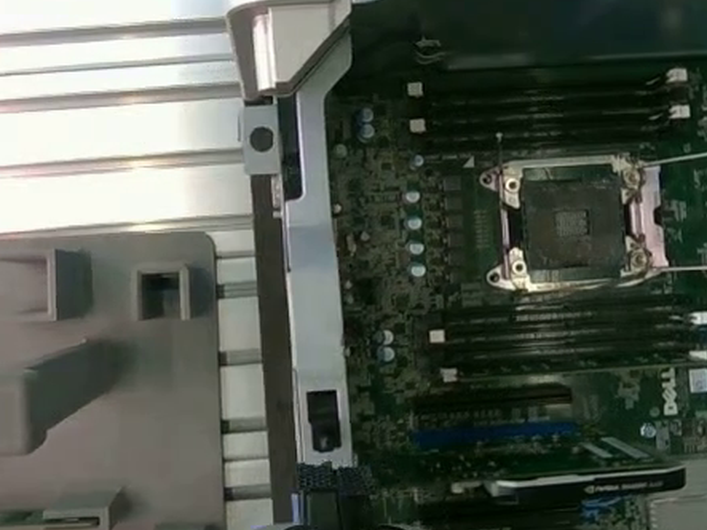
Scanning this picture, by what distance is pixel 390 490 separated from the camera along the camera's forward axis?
0.359 m

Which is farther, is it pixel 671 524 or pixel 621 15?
pixel 671 524

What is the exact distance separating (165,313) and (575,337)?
0.234 metres

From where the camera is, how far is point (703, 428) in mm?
381

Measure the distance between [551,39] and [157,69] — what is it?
0.222 meters

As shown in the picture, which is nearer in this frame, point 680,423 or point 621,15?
point 621,15

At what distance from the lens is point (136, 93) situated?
0.364 meters

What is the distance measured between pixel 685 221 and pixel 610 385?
105mm

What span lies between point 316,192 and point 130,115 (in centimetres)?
19.6

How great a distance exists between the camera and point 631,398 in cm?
37.6

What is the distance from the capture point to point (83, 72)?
1.182 ft

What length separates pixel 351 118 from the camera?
36.1 cm

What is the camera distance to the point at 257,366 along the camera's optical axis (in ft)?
1.211

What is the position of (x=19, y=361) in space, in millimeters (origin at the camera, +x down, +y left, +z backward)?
(56, 192, -347)

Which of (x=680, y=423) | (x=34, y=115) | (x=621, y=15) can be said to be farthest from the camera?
(x=680, y=423)

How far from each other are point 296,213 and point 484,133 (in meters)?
0.185

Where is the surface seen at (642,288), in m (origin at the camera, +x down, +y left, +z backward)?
(0.013, -0.165, -0.378)

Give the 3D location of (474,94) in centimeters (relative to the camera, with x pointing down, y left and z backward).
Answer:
(-9.8, -6.9, -36.7)

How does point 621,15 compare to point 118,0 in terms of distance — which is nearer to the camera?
point 621,15

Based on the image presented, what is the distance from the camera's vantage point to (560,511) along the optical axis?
1.200 feet

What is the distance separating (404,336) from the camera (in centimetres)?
36.1

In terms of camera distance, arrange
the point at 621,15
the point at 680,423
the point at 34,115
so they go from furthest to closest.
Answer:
the point at 680,423
the point at 34,115
the point at 621,15

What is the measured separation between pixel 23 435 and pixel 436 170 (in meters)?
0.250
